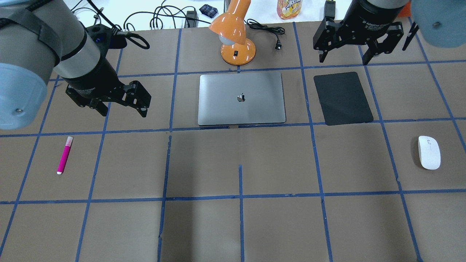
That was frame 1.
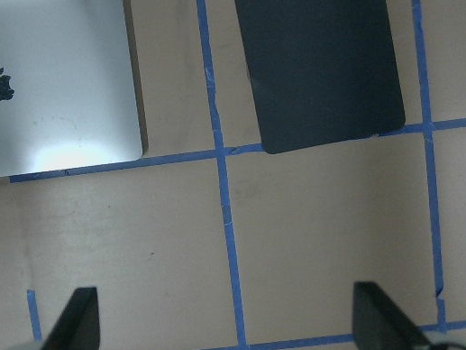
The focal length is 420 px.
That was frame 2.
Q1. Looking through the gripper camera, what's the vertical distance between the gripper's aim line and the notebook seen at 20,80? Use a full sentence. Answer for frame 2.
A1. Seen from the wrist camera, the notebook seen at 20,80 sits off the gripper axis vertically, at 9.3 cm up.

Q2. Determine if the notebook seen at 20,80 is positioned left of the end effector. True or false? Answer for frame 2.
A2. True

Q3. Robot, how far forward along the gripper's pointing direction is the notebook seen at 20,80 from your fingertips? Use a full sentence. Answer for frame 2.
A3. Moving straight along its axis, the tool tip reaches the level of the notebook seen at 20,80 after 33.1 cm.

